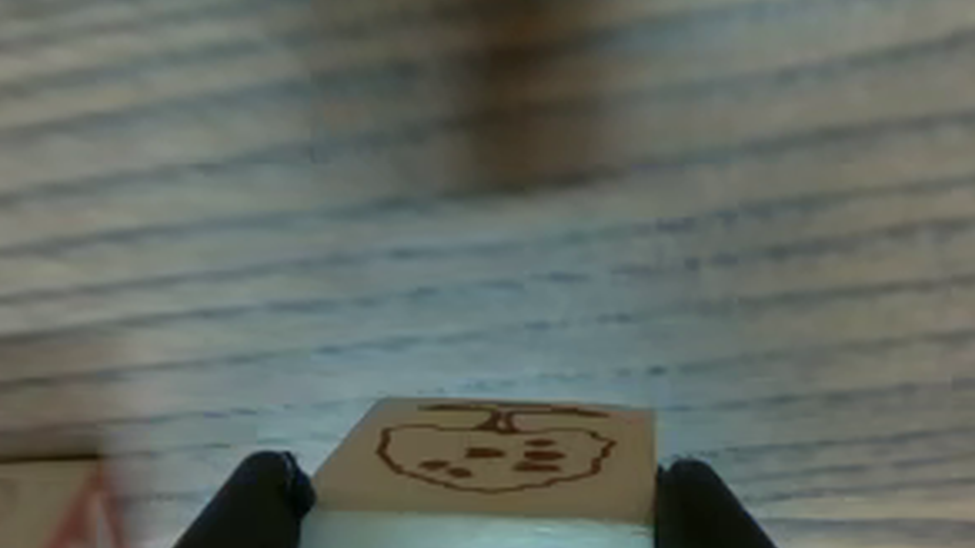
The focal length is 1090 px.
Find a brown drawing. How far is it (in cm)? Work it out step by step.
Location: (499, 456)
Edge pixels: (378, 447), (616, 447)
Span in pixels = 616 − 378 = 238 px
Physical span ≈ 2.3 cm
Depth = focal length × physical span ÷ span in pixels = 1090 × 2.3 ÷ 238 = 10.5 cm
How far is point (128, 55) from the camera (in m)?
0.145
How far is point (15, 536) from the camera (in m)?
0.150
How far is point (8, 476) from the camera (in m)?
0.162
